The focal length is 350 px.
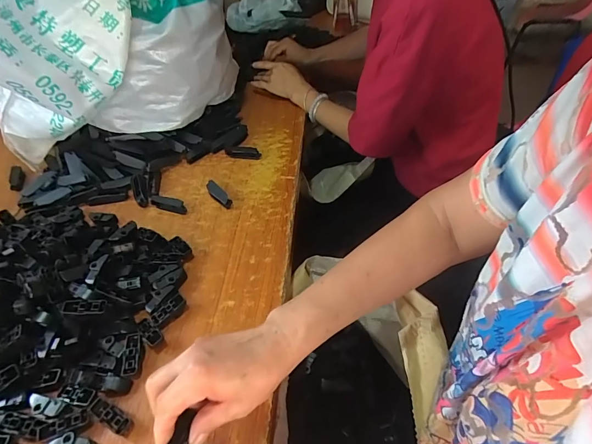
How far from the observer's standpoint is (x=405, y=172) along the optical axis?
0.712 meters

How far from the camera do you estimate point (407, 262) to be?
0.354 metres

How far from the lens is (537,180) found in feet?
0.855

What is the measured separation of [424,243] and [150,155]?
533 mm

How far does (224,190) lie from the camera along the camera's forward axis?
60.4 cm

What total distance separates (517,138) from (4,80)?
0.620 m

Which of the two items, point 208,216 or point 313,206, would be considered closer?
point 208,216

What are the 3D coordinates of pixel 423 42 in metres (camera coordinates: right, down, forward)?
(0.181, -0.255, 0.500)

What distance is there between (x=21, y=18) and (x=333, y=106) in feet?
1.741

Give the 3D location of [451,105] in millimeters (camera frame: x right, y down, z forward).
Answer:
(271, -203, 613)

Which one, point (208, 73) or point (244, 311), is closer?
point (244, 311)

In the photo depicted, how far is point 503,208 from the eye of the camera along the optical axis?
0.966ft

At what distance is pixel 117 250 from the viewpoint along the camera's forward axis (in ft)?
1.661

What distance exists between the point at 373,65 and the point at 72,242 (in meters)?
0.522

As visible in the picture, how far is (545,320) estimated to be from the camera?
0.720ft

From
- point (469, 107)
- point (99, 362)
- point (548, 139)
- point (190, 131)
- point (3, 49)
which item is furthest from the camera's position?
point (190, 131)

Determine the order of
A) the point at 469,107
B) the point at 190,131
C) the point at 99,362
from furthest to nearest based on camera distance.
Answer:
the point at 190,131, the point at 469,107, the point at 99,362

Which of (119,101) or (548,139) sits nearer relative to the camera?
(548,139)

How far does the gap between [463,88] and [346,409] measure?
551 millimetres

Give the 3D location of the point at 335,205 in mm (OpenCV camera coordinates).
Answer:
(85, -35, 763)

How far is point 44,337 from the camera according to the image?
41.5cm

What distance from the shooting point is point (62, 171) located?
67.1 centimetres

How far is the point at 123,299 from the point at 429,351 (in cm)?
39.1
